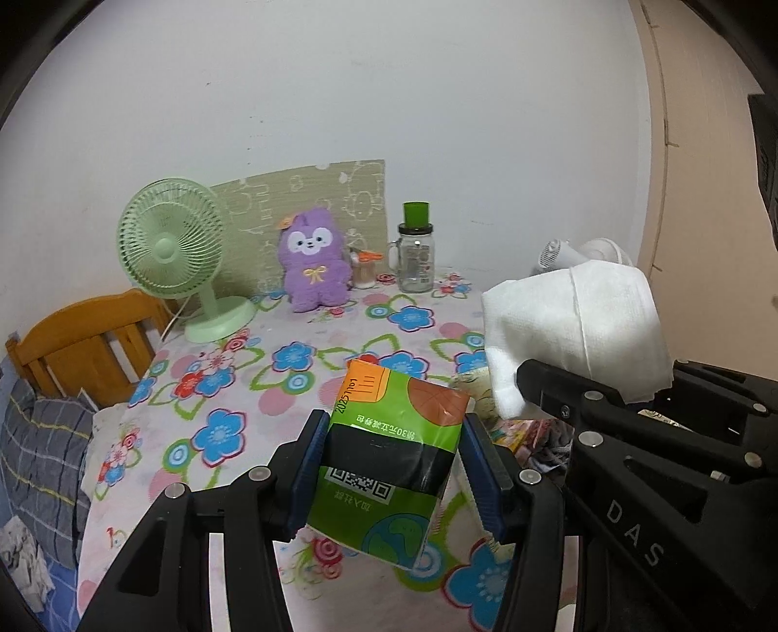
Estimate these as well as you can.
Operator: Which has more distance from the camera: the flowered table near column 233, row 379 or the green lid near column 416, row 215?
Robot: The green lid
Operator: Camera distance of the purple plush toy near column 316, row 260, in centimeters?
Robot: 56.0 centimeters
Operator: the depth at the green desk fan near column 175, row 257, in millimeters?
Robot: 376 millimeters
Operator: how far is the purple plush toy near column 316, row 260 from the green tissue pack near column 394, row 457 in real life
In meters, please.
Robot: 0.523 meters
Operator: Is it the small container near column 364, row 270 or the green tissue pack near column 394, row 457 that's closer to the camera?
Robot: The green tissue pack
